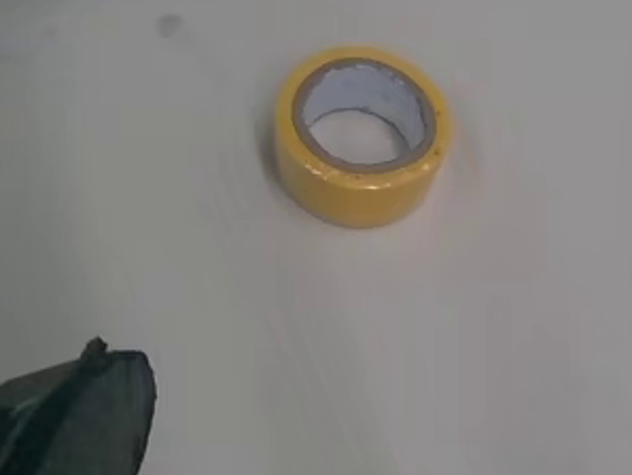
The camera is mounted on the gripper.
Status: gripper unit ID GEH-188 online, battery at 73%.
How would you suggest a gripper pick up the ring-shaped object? Grip it gently across its outer sides
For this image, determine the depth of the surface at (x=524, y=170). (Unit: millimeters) 226 millimeters
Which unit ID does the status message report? The status message reports unit ID GEH-188.
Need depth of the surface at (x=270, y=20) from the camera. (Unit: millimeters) 242 millimeters
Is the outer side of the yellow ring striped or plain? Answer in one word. Plain
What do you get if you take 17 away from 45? It leaves 28
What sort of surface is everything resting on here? A plain, pale, smooth surface
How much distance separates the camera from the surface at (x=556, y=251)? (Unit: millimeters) 215 millimeters
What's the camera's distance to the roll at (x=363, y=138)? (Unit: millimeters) 225 millimeters
